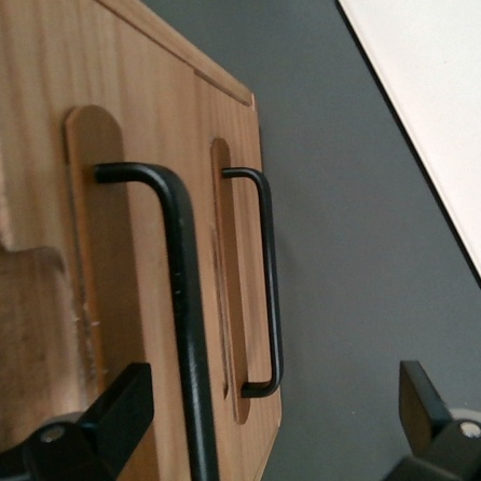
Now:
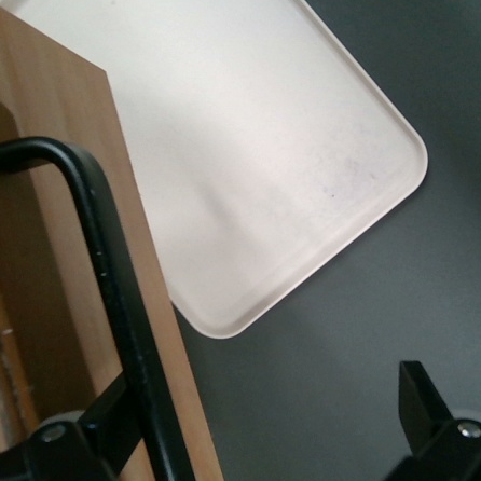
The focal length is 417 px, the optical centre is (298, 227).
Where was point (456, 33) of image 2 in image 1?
out of view
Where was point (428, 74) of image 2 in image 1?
out of view
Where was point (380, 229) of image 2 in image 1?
out of view
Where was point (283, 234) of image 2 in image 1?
out of view
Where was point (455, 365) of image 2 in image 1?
out of view
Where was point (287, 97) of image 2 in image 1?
out of view
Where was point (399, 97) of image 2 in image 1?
out of view
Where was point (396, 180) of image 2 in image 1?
out of view
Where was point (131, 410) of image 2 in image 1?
on the gripper
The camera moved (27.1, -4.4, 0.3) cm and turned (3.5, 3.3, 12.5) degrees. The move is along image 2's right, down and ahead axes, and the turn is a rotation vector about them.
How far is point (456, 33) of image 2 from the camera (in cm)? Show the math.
In image 1: out of view, so can't triangulate
Estimated depth ≈ 36.4 cm
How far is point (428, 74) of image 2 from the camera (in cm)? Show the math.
In image 1: out of view, so can't triangulate
Estimated depth ≈ 36.8 cm
